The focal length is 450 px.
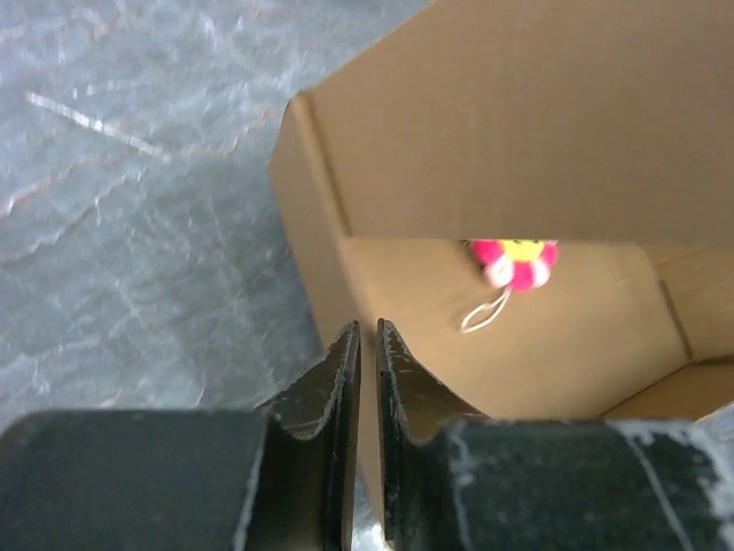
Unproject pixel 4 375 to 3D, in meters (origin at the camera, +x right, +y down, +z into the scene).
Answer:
(-0.147, 0.039, 0.176)

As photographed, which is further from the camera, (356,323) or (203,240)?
(203,240)

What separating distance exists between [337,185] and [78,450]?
133 millimetres

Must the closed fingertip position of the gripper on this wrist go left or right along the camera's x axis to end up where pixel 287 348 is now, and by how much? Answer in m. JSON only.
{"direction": "left", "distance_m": 0.040}

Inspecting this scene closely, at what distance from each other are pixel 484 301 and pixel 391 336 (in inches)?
5.38

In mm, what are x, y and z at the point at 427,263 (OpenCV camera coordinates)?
(29, -7, 245)

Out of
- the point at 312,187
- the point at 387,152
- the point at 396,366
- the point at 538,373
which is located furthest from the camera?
the point at 538,373

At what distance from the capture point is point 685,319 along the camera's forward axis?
0.310 m

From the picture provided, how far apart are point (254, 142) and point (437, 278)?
0.124 metres

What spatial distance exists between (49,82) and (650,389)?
37.8 centimetres

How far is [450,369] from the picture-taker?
23.6 centimetres

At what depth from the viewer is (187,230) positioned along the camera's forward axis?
0.218m

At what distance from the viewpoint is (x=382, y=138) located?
13.3cm

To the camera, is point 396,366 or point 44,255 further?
point 44,255

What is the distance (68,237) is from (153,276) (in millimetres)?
40

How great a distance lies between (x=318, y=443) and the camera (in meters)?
0.063

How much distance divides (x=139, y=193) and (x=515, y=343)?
0.212 metres

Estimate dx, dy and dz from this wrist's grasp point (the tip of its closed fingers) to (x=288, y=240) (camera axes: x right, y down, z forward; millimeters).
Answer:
(-40, -36, 70)

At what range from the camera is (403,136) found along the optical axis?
0.413ft

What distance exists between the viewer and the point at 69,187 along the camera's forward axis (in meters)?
0.205

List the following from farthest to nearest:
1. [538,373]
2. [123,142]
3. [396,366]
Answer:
[538,373] → [123,142] → [396,366]

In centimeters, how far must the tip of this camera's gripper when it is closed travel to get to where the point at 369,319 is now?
0.5

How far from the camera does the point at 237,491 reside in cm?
3.6

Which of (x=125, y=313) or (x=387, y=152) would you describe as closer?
(x=387, y=152)

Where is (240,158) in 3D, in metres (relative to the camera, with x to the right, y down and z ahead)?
(-0.071, -0.063, 0.238)

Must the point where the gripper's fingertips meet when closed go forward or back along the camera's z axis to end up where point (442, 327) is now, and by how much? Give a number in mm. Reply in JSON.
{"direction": "forward", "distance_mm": 90}

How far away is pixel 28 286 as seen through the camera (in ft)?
0.617
